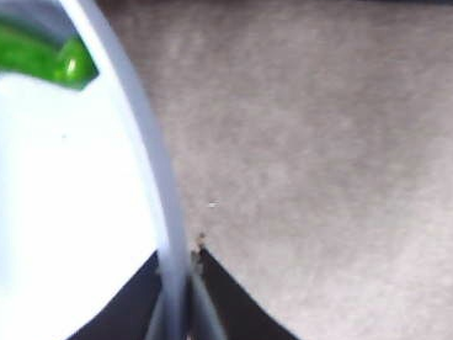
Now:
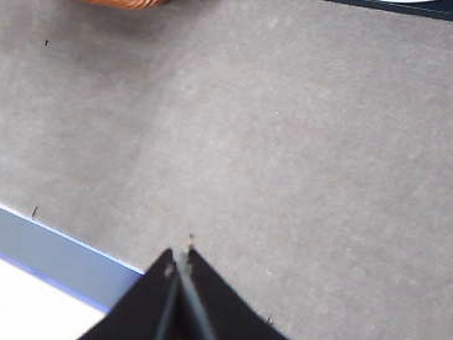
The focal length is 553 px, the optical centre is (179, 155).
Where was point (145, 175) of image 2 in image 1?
hidden
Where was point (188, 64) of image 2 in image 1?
hidden
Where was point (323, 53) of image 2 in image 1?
[265, 96]
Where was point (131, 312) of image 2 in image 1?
on the gripper
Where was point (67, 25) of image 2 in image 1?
out of view
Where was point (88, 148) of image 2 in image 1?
out of view
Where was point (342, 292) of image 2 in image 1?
out of view
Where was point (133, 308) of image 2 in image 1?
on the gripper
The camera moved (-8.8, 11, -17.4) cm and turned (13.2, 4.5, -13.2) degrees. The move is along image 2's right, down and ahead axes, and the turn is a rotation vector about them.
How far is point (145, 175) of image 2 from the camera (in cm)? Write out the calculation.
Match in image 1: hidden, so can't triangulate
Depth by eye ≈ 44.1 cm
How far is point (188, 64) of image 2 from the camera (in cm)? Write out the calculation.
Match in image 1: hidden, so can't triangulate
Depth by eye ≈ 45.0 cm
